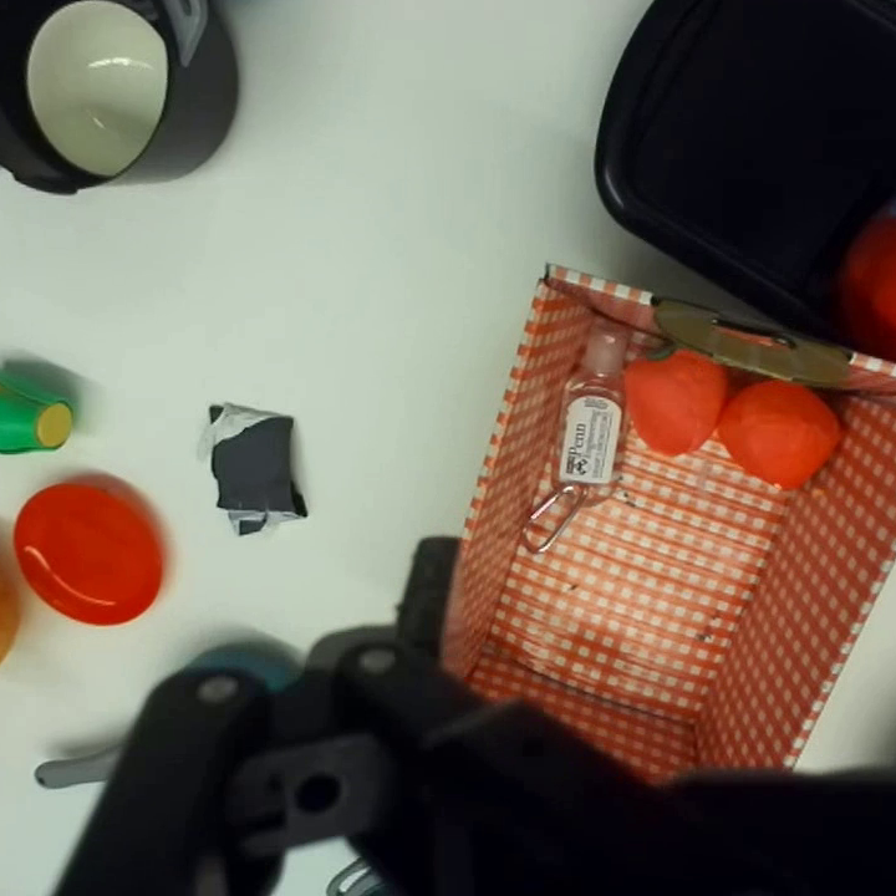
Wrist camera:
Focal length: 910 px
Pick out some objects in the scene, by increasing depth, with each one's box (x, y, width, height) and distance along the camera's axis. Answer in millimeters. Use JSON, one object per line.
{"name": "red toy fruit", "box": [718, 380, 124, 109], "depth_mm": 419}
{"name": "red toy fruit", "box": [625, 350, 103, 107], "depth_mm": 429}
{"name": "white bowl", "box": [27, 0, 142, 178], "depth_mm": 462}
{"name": "hand sanitizer bottle", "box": [524, 317, 104, 237], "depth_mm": 476}
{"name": "red oval object", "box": [14, 483, 150, 143], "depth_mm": 558}

